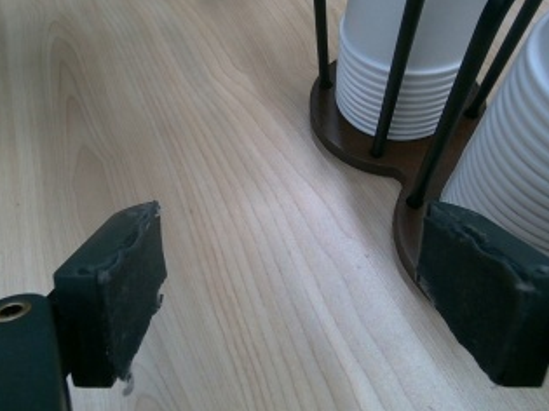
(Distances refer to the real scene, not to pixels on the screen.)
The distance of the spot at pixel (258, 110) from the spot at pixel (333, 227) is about 10 centimetres.
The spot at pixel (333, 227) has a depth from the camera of 21 centimetres.
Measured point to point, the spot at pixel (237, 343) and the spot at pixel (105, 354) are 12 centimetres apart.
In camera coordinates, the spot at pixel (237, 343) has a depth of 19 centimetres.
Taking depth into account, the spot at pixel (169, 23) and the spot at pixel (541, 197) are 31 centimetres apart.
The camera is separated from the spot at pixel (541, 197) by 13 centimetres.
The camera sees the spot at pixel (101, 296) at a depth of 7 centimetres.
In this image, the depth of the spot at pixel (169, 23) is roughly 33 centimetres.
